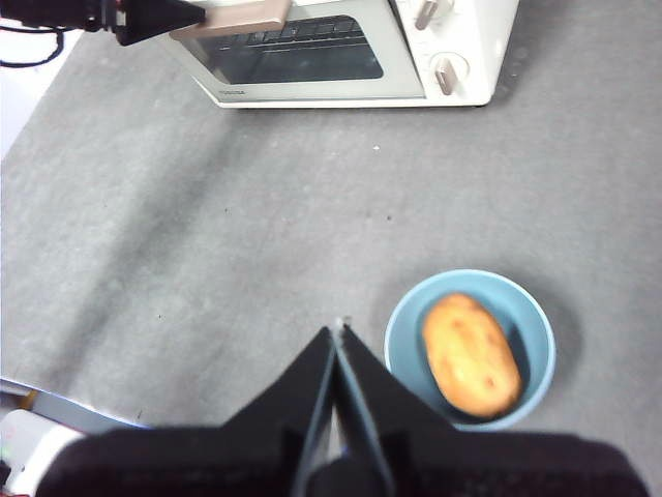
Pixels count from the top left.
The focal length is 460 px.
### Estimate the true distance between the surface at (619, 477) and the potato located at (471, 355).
11.6 in

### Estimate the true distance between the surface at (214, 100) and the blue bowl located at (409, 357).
17.6 in

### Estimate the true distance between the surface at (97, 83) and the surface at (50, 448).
24.8 in

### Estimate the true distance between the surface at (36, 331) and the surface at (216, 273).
10.8 in

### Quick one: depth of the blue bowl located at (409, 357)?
14.9 in

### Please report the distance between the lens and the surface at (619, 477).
2.1 in

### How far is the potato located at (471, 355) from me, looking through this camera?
13.3 in

